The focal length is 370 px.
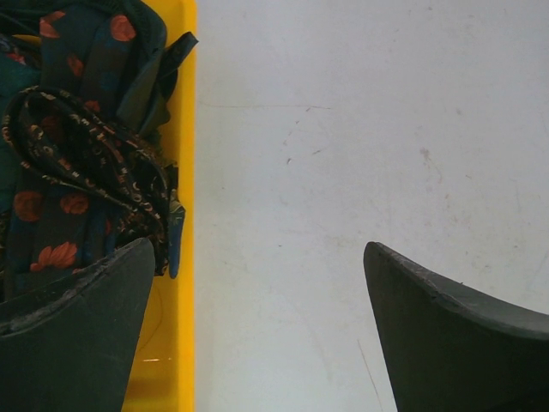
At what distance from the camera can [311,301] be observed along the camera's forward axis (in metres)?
0.353

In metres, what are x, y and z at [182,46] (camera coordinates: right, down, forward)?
(-0.075, -0.129, 0.296)

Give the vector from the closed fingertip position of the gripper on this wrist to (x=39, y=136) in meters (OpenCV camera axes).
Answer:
(-0.143, -0.063, 0.081)

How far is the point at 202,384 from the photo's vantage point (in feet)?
1.051

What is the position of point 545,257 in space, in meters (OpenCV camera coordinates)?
(0.296, 0.056, 0.411)

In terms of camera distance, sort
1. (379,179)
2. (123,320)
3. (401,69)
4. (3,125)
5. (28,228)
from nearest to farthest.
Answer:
(123,320), (3,125), (28,228), (379,179), (401,69)

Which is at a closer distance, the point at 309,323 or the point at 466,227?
the point at 309,323

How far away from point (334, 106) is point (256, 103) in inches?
3.32

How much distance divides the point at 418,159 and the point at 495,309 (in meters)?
0.347

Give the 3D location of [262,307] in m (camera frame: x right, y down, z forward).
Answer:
(-0.011, 0.095, 0.343)

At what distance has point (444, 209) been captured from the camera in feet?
1.306

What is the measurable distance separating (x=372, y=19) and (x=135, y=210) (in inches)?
13.56

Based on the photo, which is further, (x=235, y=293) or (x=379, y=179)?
(x=379, y=179)

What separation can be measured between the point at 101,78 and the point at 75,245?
14.1 cm

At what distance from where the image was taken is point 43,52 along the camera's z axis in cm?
27.9

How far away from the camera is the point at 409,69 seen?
16.71 inches

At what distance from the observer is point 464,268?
0.389 meters

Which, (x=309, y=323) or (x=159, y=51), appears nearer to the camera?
(x=159, y=51)

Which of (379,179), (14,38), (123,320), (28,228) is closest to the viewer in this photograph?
(123,320)

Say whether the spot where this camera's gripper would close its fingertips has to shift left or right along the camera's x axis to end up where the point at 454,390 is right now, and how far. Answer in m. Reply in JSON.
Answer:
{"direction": "right", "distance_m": 0.047}

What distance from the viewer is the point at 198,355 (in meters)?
0.324

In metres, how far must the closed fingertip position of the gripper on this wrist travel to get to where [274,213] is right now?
0.213

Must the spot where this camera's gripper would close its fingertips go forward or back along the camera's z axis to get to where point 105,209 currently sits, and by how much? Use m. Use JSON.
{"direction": "forward", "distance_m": 0.121}

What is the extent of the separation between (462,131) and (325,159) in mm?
168

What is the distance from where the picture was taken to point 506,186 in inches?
16.47

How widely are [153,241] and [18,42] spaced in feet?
0.675

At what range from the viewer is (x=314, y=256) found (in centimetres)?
36.1
